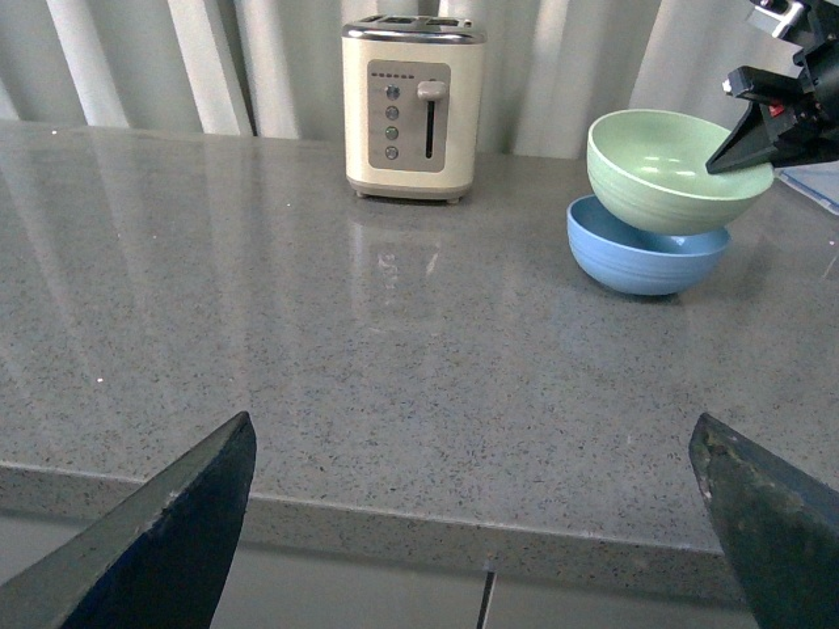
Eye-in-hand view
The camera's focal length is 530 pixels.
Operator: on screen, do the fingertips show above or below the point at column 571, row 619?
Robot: In the picture, the fingertips are above the point at column 571, row 619.
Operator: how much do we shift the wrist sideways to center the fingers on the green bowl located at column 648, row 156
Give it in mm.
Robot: Looks like 196 millimetres to the right.
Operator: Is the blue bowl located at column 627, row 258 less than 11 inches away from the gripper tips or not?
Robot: No
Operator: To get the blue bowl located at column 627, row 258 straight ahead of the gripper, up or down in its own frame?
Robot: Move down.
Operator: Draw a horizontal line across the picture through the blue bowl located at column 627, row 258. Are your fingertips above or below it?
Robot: In the picture, the fingertips are below the blue bowl located at column 627, row 258.
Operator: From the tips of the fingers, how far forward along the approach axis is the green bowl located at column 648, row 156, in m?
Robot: About 0.399 metres, forward only.
